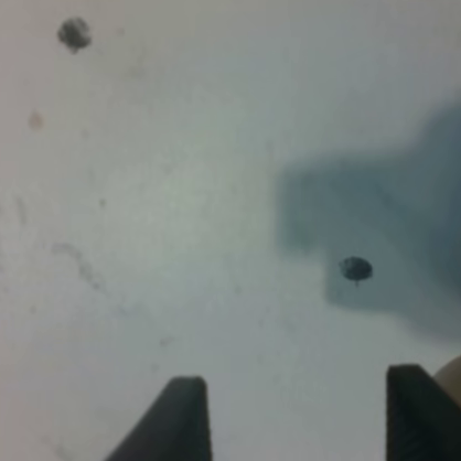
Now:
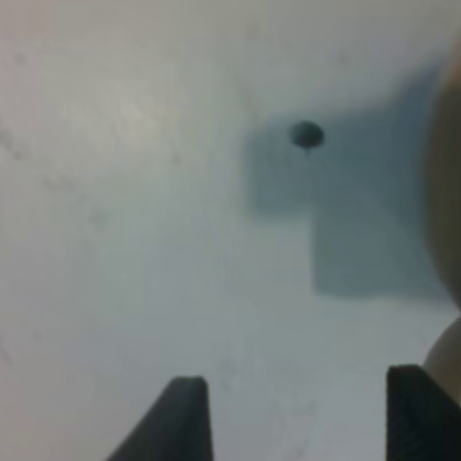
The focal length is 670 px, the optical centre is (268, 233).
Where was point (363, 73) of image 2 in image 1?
[409, 213]
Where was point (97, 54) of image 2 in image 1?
[170, 199]
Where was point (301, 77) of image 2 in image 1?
[353, 217]
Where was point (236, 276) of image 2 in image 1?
[294, 396]
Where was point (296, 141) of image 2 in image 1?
[349, 273]
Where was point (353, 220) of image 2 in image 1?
[405, 344]
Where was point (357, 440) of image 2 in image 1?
out of view
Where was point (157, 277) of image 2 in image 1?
[219, 397]
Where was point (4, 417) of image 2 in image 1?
out of view
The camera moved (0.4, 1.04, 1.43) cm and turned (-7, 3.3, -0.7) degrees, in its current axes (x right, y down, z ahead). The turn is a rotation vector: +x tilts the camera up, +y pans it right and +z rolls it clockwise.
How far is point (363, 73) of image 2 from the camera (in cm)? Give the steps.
Same point in image 1: (409, 213)
Lens distortion: small
Without the rotation = (409, 213) rotated by (7, -3.3, 0.7) degrees = (371, 132)
Disparity in y = 132 − 73 = 59 px
Pixels from centre = 132 − 233 = -101 px
Depth = (focal length × move down − pixels from centre × move ahead) / disparity = (670 × 1.04 − (-101) × 1.43) / 59 = (696.8 − (-144.43)) / 59 = 841.23 / 59 = 14.3 cm
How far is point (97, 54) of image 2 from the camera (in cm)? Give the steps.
Same point in image 1: (170, 199)
Lens distortion: small
Without the rotation = (170, 199) rotated by (7, -3.3, 0.7) degrees = (129, 114)
Disparity in y = 114 − 54 = 60 px
Pixels from centre = 114 − 233 = -119 px
Depth = (focal length × move down − pixels from centre × move ahead) / disparity = (670 × 1.04 − (-119) × 1.43) / 60 = (696.8 − (-170.17)) / 60 = 866.97 / 60 = 14.4 cm
